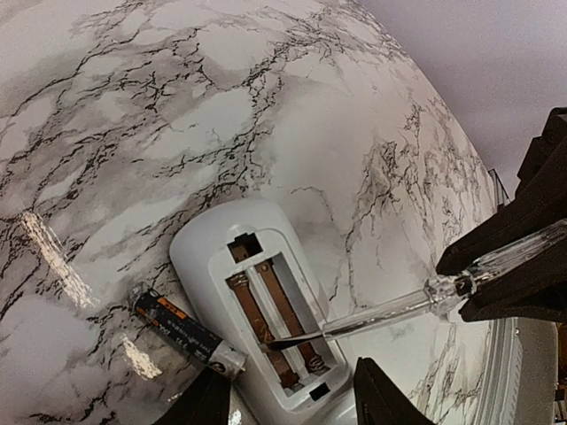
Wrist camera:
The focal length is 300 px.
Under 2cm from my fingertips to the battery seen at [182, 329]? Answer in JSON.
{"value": false}
